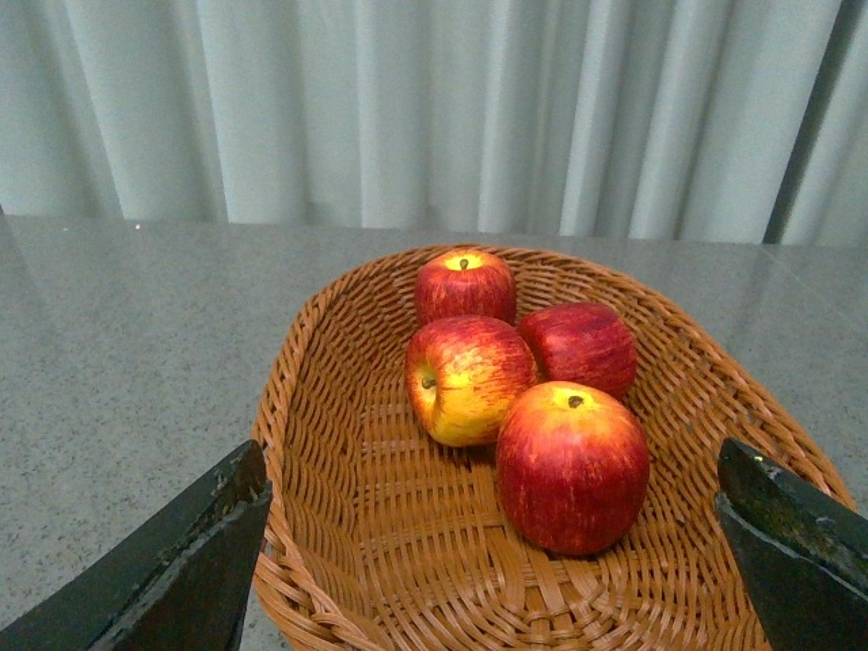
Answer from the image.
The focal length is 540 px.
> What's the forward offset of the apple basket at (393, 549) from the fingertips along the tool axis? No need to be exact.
3in
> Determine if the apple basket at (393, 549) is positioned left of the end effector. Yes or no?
Yes
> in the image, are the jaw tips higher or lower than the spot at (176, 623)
Higher
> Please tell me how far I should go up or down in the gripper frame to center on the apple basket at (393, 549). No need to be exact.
Down by 5in
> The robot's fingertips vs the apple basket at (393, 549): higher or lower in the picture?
Higher
